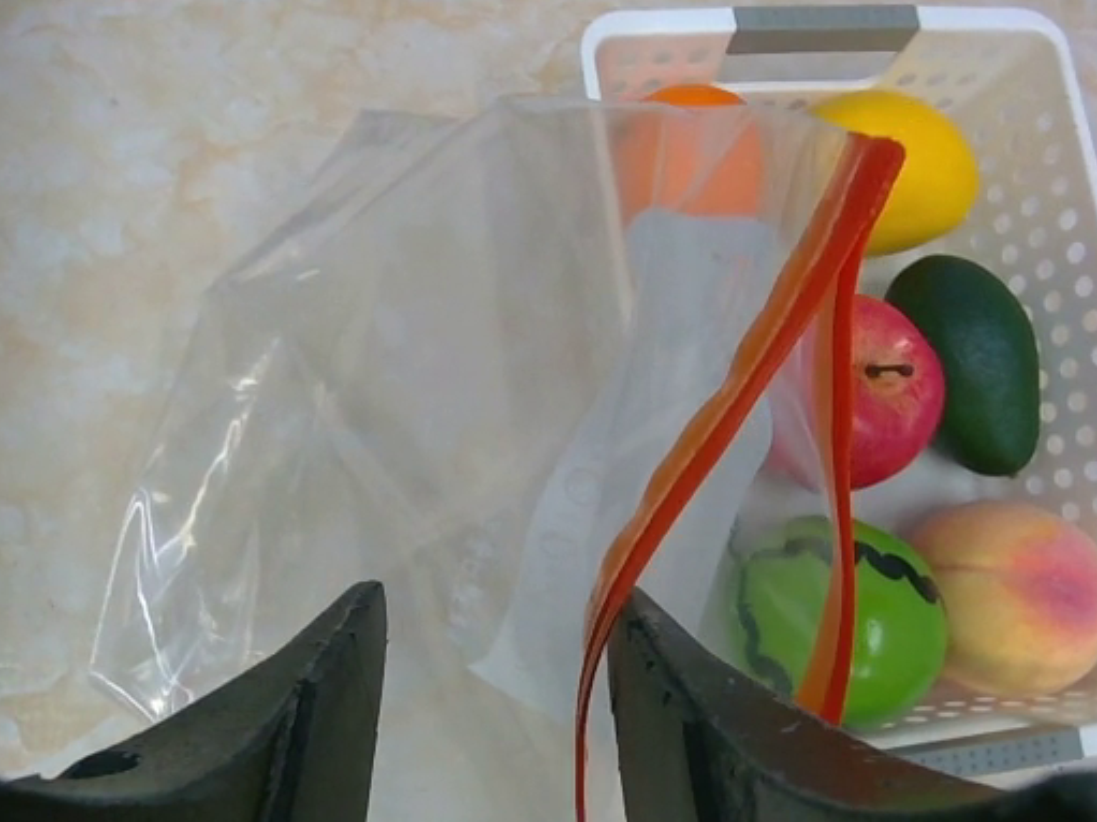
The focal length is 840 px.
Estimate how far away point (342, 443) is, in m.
0.364
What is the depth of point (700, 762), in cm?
8.2
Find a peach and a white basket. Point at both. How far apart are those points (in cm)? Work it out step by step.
Peach: at (1022, 580), depth: about 31.7 cm
White basket: at (992, 69), depth: about 36.3 cm
Offset in the image plane: about 22.0 cm
Depth offset = 36.3 - 31.7 = 4.6 cm
Distance = sqrt(offset in the image plane^2 + depth offset^2) = sqrt(22.0^2 + 4.6^2) = 22.5 cm
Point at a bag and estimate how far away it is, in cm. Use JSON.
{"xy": [473, 391], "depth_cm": 37.1}
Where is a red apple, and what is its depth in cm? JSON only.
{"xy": [898, 376], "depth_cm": 32.2}
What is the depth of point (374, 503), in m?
0.361
